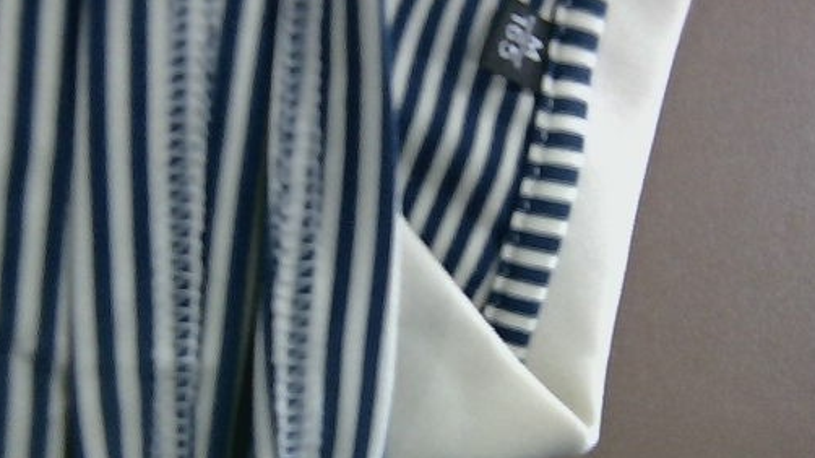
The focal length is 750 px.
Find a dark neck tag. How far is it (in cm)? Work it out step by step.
Location: (513, 56)
Endpoints: (507, 78), (532, 11)
Size in the image = sqrt((532 - 507)^2 + (78 - 11)^2) = 72 px
True size: about 1.3 cm
Depth = focal length * true size / size in the image = 750 * 1.3 / 72 = 13.5 cm
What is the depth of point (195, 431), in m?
0.129
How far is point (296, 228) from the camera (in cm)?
12.6
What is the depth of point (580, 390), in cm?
15.5
